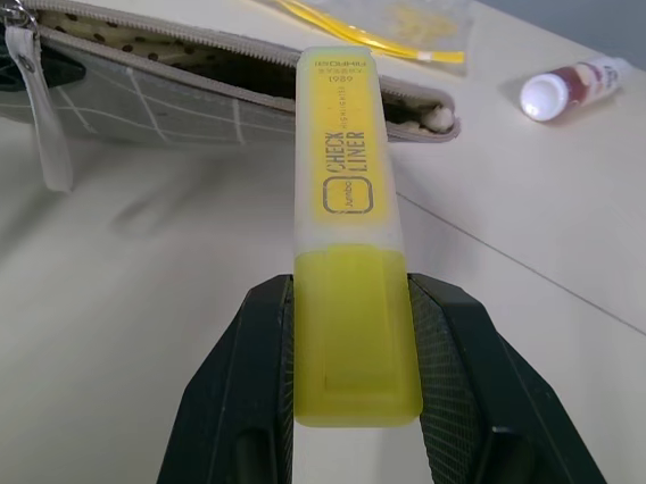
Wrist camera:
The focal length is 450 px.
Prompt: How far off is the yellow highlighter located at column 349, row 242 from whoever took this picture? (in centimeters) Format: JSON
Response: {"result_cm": 10.1}

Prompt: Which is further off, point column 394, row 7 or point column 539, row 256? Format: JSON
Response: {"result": "point column 394, row 7"}

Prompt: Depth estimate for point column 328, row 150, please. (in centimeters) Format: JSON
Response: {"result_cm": 11.9}

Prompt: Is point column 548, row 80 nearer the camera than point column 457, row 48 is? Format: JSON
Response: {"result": true}

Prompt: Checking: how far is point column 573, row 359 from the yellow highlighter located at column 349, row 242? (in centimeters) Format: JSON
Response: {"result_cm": 19.4}

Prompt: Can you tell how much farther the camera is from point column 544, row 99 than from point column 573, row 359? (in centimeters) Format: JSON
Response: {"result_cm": 14.4}

